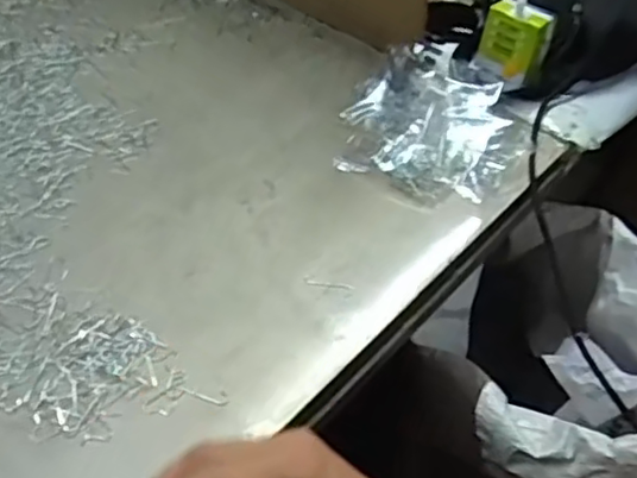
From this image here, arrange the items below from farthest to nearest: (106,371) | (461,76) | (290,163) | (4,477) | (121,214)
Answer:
1. (461,76)
2. (290,163)
3. (121,214)
4. (106,371)
5. (4,477)

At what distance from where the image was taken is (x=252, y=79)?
0.71m

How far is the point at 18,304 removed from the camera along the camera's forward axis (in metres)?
0.51

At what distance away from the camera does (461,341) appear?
0.78m

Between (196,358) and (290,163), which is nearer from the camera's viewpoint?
(196,358)

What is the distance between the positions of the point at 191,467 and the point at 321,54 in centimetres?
48.7

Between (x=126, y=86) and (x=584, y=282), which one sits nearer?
(x=126, y=86)

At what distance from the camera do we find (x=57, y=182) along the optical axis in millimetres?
594

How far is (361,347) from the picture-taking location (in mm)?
508

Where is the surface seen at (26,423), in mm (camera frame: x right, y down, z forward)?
(-168, 106, 449)

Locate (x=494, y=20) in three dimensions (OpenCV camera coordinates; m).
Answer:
(0.162, -0.200, 0.703)

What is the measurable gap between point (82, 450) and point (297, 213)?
0.23 m

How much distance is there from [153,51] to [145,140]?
0.13 metres

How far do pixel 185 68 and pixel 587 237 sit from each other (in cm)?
45.2

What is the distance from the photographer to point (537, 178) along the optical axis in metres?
0.65

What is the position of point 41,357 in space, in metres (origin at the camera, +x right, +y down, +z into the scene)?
(-0.171, 0.073, 0.481)

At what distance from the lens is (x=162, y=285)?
529 mm

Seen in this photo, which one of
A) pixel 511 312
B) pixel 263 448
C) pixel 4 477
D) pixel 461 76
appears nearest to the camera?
pixel 263 448

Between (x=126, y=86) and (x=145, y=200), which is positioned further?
(x=126, y=86)

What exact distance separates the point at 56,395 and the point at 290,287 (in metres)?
0.17

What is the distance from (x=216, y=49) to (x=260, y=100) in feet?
0.32

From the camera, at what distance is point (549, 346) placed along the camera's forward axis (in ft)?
2.44

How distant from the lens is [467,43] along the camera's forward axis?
787 millimetres
